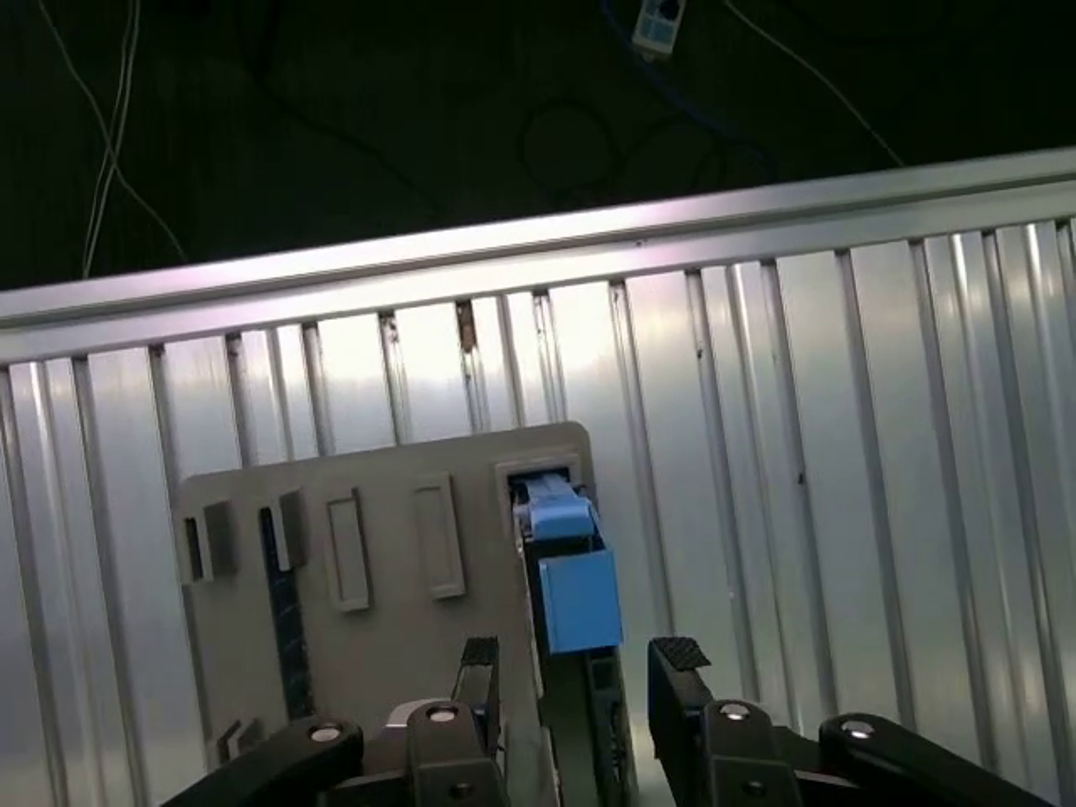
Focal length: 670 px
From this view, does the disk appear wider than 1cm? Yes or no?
Yes

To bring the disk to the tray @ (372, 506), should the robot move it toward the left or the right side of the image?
Left

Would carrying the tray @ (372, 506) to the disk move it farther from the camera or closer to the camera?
Closer

